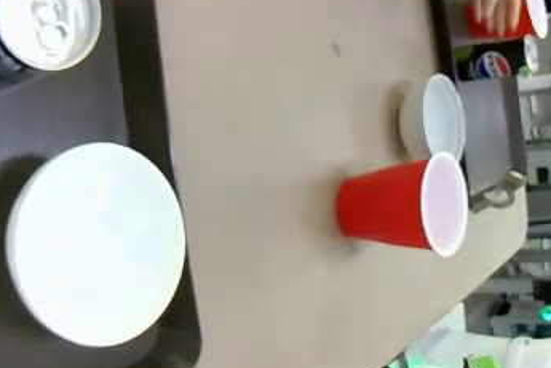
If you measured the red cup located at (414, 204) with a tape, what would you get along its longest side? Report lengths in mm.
It measures roughly 132 millimetres.
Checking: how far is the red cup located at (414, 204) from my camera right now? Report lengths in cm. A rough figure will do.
I'd estimate 52 centimetres.
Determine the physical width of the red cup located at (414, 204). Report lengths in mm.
Maybe 80 millimetres.
